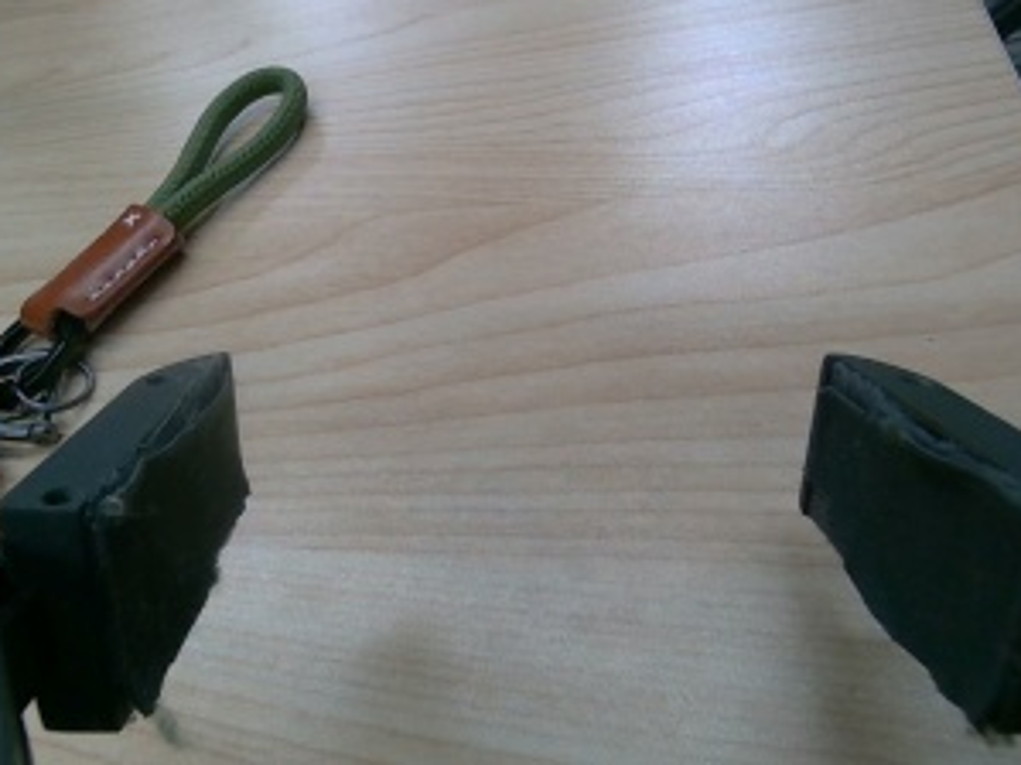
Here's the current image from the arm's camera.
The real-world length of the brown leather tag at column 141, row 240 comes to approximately 0.038 m.
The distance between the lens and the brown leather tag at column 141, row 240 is 0.178 m.
